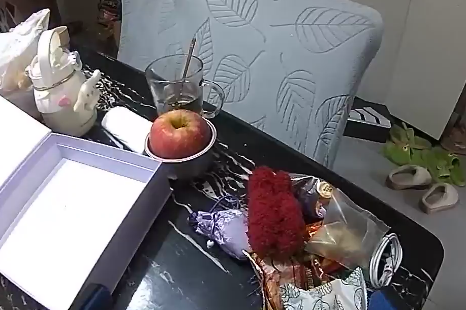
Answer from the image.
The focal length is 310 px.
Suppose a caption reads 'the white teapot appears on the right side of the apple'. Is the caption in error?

yes

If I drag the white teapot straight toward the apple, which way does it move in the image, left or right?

right

